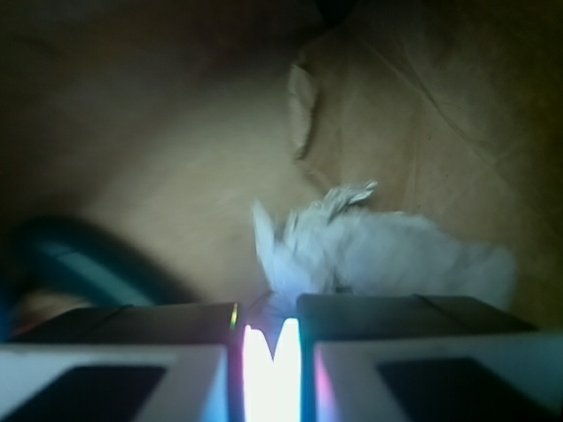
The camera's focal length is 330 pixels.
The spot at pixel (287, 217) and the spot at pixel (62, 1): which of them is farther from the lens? The spot at pixel (287, 217)
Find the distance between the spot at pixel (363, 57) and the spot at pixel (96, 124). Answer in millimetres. 96 mm
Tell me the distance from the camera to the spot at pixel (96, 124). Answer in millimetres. 106 mm
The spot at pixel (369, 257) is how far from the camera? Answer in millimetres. 109 mm
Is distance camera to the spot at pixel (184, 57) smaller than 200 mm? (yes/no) Yes
